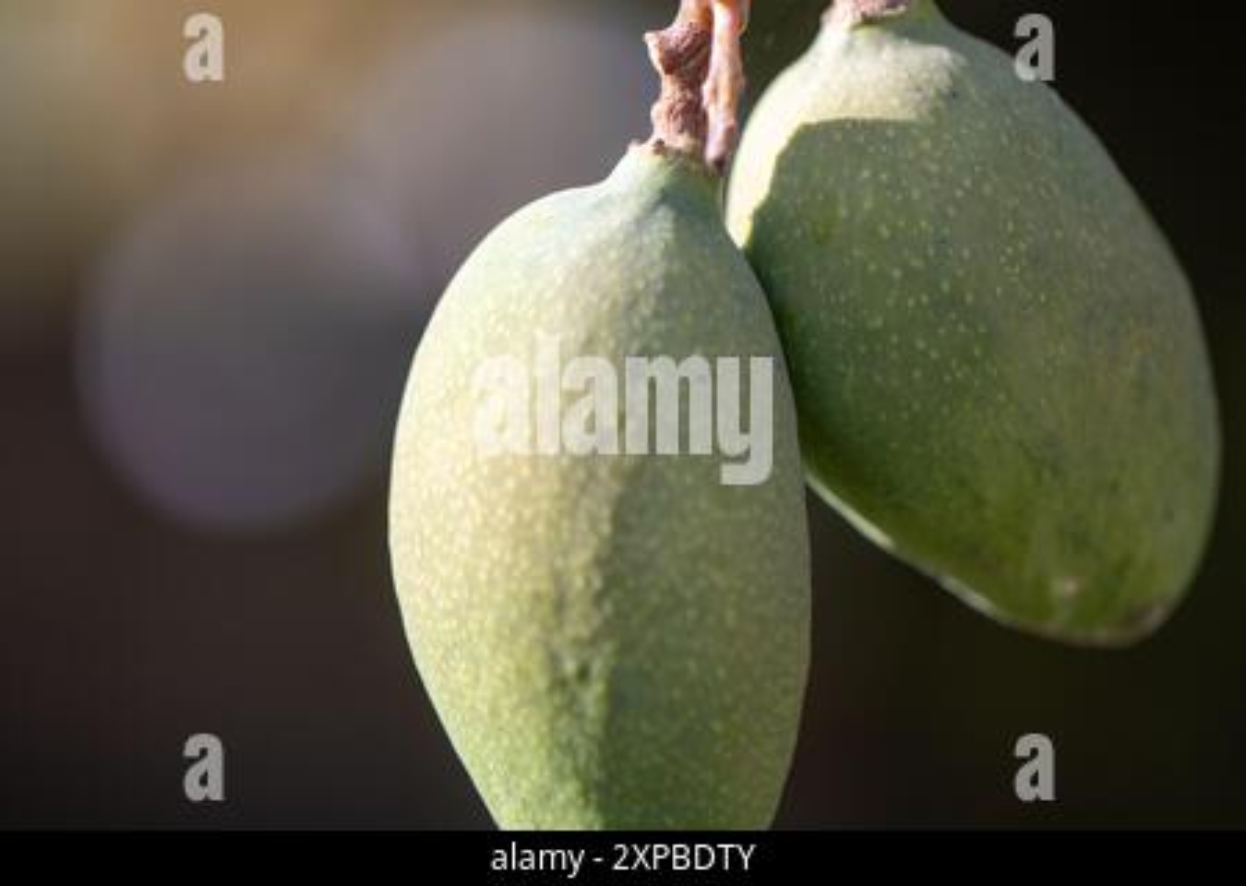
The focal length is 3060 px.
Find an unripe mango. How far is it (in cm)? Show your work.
Pixel: (596, 546)
Edges: (585, 192), (624, 823)
Apparent size = sqrt((624 - 585)^2 + (823 - 192)^2) = 632 px
Physical size: about 9.8 cm
Depth = focal length * physical size / apparent size = 3060 * 9.8 / 632 = 47.4 cm
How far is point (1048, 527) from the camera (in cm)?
51.5
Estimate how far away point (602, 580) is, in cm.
46.4
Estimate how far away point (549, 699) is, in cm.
46.9
